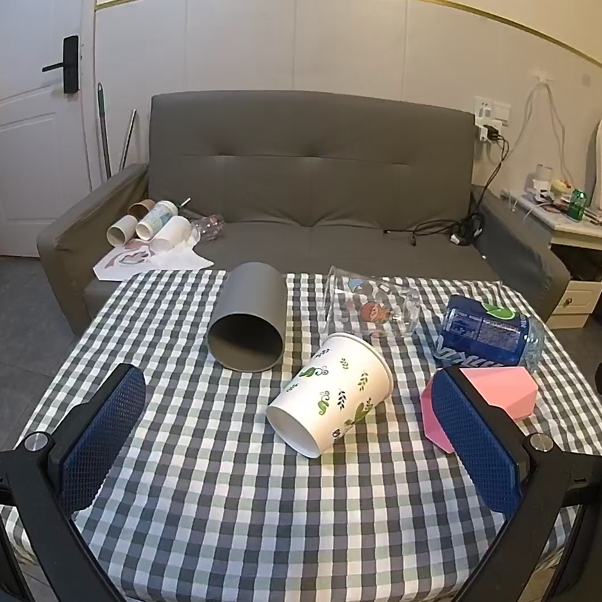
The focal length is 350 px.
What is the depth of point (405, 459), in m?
0.233
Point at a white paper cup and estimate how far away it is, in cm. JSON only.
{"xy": [345, 378], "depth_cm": 23.8}
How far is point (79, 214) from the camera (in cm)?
85.0
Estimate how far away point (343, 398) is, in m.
0.230
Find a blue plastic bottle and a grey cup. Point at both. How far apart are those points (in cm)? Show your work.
Blue plastic bottle: pixel (478, 335), depth ≈ 29.2 cm
Grey cup: pixel (244, 337), depth ≈ 35.1 cm
Gap in the image plane ≈ 22.5 cm
Depth gap = 35.1 - 29.2 = 5.9 cm
Distance = √(gap in the image plane² + depth gap²) = √(22.5² + 5.9²) = 23.3 cm
